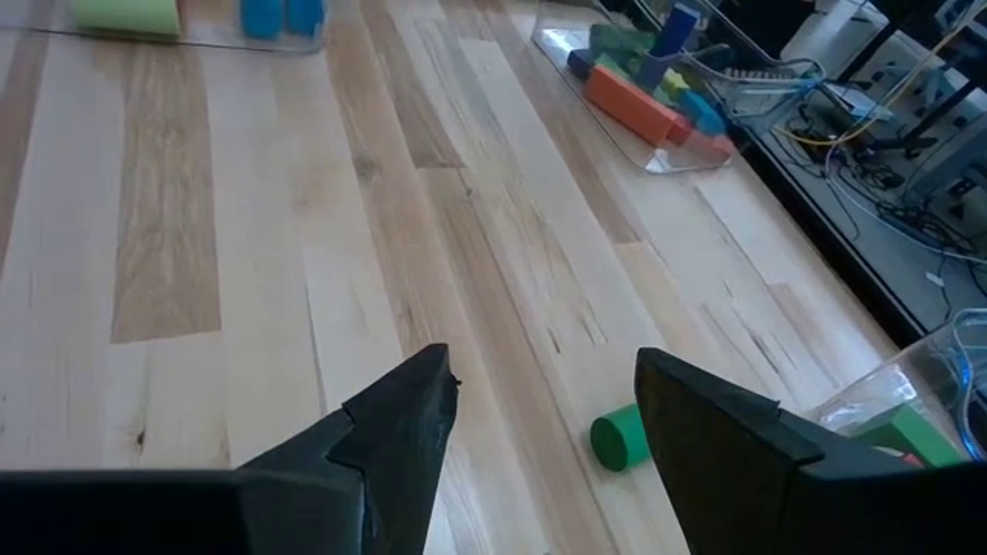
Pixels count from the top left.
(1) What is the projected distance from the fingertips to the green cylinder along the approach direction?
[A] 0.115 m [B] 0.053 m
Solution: A
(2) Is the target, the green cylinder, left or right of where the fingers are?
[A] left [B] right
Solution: B
